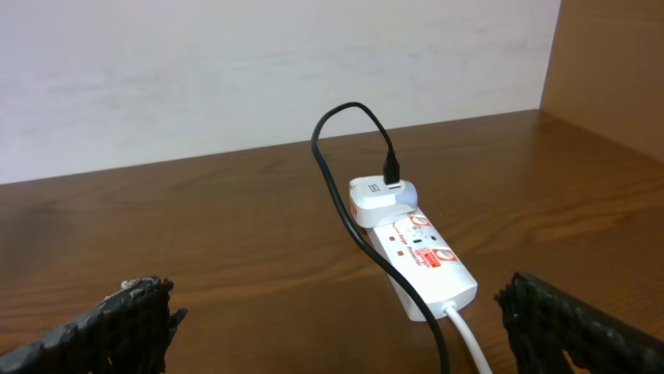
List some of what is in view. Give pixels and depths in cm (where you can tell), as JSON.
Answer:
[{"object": "white adapter", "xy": [379, 195], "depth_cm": 34.0}, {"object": "white cord", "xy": [467, 332]}, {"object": "black cable", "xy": [328, 176]}, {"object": "socket", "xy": [420, 255], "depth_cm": 31.1}]

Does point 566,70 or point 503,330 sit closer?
point 503,330

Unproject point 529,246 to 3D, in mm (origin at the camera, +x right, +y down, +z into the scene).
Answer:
(203, 62, 338)

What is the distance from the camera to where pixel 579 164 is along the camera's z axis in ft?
1.524

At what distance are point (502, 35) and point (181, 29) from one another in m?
0.540

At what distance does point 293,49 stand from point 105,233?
379mm

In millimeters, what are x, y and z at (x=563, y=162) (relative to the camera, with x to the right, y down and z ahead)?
(331, -32, 470)

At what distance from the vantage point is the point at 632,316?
26.2cm

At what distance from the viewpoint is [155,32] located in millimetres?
495

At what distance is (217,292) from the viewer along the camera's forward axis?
1.055ft

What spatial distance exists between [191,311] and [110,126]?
1.299 feet

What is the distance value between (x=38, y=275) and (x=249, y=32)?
418mm

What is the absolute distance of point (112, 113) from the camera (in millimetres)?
538

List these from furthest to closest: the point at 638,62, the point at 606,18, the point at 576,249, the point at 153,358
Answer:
the point at 606,18 → the point at 638,62 → the point at 576,249 → the point at 153,358

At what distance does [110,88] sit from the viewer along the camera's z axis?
1.706 ft

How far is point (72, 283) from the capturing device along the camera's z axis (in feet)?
1.152

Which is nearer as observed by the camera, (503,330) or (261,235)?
(503,330)

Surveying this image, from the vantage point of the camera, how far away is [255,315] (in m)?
0.295
